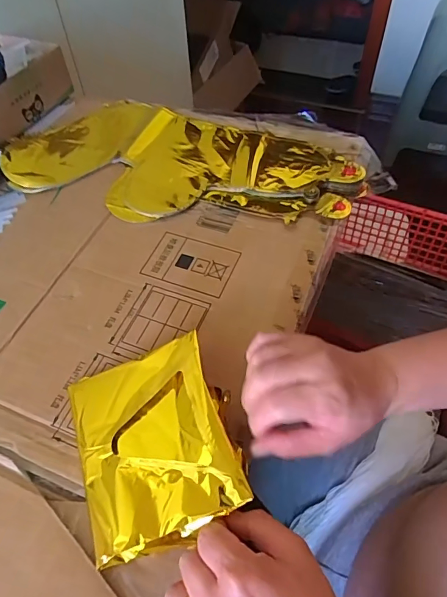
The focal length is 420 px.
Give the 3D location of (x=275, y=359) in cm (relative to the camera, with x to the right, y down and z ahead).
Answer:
(3.7, 4.4, 30.8)

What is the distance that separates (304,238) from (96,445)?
0.300m

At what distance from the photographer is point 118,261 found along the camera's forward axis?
1.486 feet

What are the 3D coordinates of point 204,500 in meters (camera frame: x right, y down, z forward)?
(-0.013, 0.136, 0.282)

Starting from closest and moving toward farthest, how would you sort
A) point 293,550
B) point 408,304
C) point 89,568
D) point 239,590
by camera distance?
point 239,590 → point 293,550 → point 89,568 → point 408,304

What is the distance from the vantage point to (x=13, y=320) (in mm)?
410

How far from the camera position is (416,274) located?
79.0 centimetres

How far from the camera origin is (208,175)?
537 mm

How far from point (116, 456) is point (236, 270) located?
22.0 cm

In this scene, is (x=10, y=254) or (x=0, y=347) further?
(x=10, y=254)

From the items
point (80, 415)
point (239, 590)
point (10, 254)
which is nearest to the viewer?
point (239, 590)

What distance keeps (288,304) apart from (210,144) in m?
0.281

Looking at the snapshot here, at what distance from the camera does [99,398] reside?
1.123ft

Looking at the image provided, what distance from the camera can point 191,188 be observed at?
1.698ft

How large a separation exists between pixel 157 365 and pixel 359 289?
47.0cm

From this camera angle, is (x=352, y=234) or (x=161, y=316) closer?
(x=161, y=316)

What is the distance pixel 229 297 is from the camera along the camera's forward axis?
0.424 m

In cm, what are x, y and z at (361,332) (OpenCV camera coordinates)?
(21.3, 5.3, 66.3)

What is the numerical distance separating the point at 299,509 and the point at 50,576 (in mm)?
262

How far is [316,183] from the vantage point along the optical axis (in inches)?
20.12

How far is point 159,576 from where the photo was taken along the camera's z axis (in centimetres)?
28.3

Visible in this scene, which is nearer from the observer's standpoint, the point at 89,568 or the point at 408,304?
the point at 89,568

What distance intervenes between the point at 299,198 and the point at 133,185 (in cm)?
20.3
